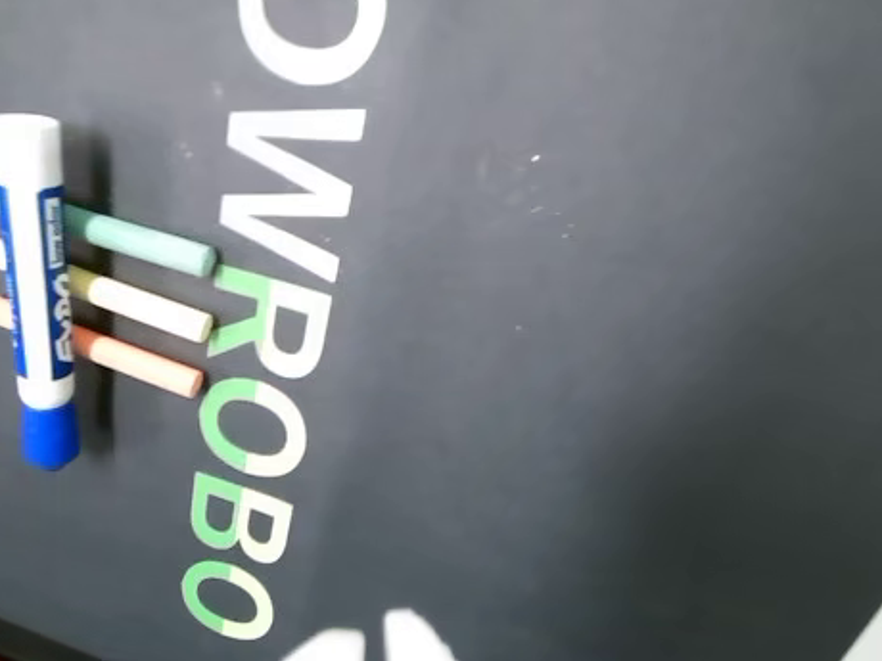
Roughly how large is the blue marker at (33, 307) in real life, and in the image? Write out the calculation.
Physical size ≈ 11.6 cm
Edges: (22, 113), (43, 467)
Apparent size = √((43 - 22)² + (467 - 113)²) = 355 px
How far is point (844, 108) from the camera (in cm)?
15.0
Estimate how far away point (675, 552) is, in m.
0.204
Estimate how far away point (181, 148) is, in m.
0.198
